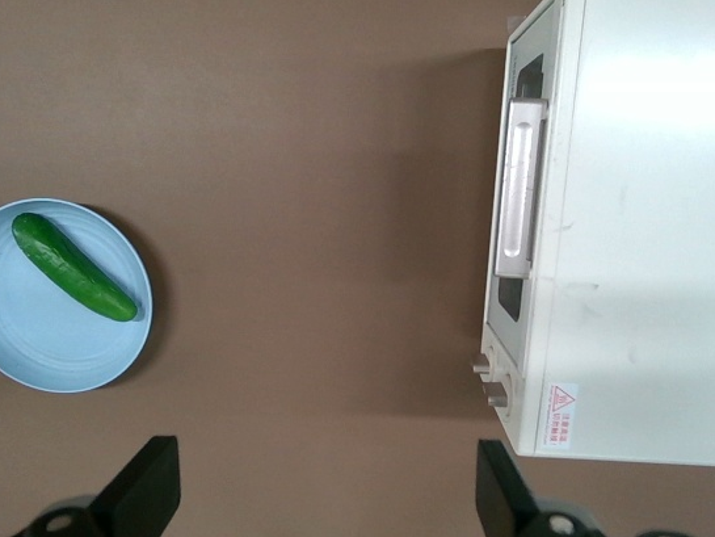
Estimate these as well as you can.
The front-to-back separation from the spot at pixel x=676, y=170 back to the spot at pixel x=362, y=63 is 19.2 centimetres.
The range from the camera to the spot at pixel x=167, y=138 is 56.3 centimetres.
The spot at pixel x=45, y=269 lies at roughly 55.4 centimetres from the camera.
The distance between the camera and the spot at pixel x=71, y=462 comes out to 64.1 centimetres.
The spot at pixel x=556, y=433 has a depth from the camera of 39.2 centimetres.
By my estimate, the spot at pixel x=289, y=481 is 63.8 centimetres from the camera.
The actual distance between the spot at pixel x=71, y=462 and the spot at pixel x=289, y=481 is close to 27.6 centimetres.
The spot at pixel x=362, y=63 and the spot at pixel x=556, y=433 sit about 41.0 centimetres from each other.
